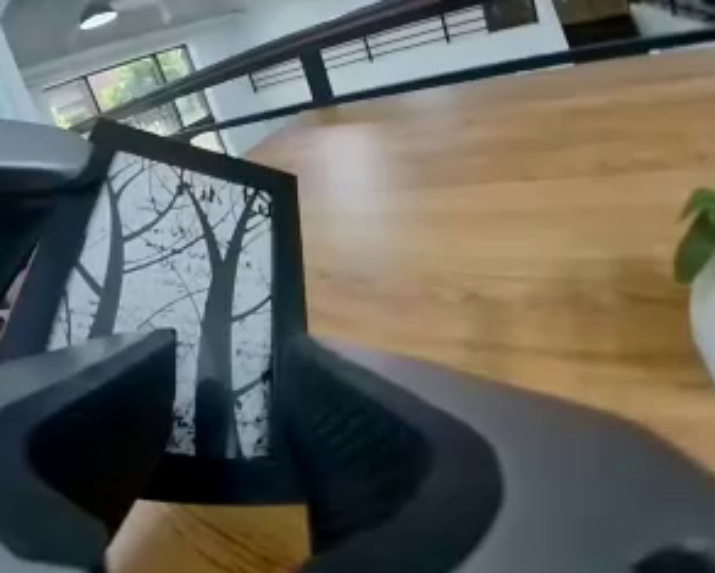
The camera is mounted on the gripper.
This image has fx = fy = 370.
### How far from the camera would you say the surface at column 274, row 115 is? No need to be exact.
approx. 112 centimetres

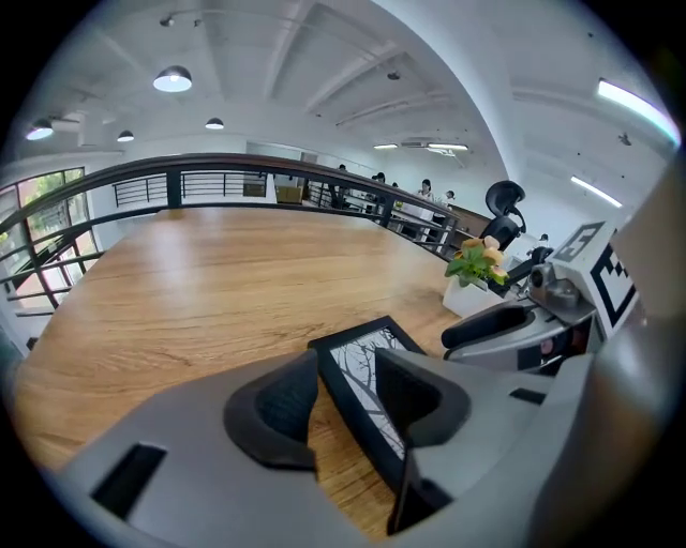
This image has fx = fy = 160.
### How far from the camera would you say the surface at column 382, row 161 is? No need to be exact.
approx. 554 centimetres

